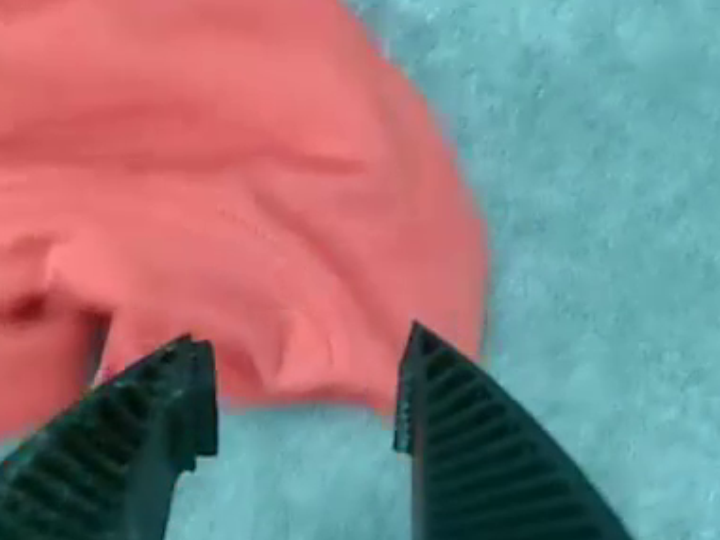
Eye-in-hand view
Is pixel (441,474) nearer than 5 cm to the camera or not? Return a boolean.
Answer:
false
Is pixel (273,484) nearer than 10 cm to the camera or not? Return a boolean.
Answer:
false
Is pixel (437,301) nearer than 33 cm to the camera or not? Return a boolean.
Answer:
true
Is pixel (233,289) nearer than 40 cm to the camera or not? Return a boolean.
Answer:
true
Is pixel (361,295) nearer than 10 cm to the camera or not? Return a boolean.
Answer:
false
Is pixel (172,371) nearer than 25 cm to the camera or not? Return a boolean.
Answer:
true
